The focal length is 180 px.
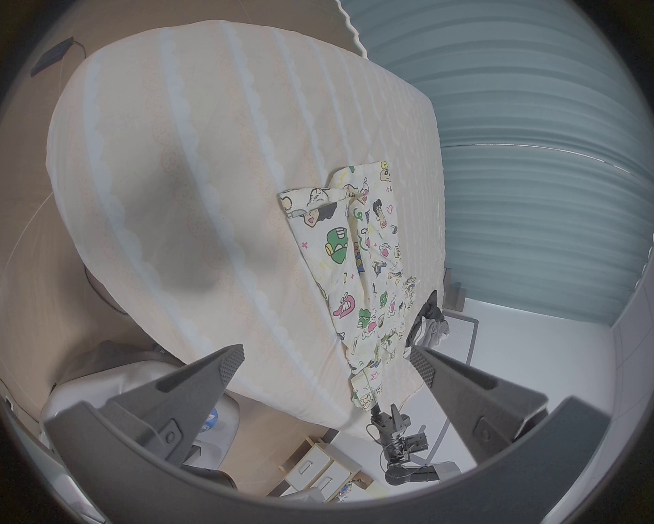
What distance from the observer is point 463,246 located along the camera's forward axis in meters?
1.467

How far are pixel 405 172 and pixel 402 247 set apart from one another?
0.226 metres

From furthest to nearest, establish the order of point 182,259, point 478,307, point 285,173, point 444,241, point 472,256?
point 478,307, point 472,256, point 444,241, point 285,173, point 182,259

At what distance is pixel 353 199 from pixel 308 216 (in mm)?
93

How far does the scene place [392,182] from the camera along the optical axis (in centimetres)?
39.9

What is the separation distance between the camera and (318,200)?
20.9 cm

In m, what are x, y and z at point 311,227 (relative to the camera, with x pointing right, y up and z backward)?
(-0.018, 0.040, -0.205)

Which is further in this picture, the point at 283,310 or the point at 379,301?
the point at 379,301

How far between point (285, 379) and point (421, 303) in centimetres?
83.3

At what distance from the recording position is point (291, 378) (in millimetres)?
243

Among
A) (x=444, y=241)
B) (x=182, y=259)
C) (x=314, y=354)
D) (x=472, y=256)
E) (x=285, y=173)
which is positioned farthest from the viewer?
(x=472, y=256)

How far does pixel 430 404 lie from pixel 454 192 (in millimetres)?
1755

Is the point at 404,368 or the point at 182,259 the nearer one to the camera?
the point at 182,259

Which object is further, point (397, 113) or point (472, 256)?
point (472, 256)

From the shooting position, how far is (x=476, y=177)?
3.382ft

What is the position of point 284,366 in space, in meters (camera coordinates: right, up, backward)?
(-0.061, -0.151, -0.229)

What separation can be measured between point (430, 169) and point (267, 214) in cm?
84.9

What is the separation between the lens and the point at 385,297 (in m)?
0.455

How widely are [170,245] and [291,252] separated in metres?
0.128

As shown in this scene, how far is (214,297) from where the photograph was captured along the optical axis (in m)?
0.151

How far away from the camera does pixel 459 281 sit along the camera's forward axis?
1771 mm

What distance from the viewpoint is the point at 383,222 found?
14.18 inches

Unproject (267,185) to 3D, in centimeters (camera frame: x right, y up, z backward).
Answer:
(-6.3, 8.1, -17.4)
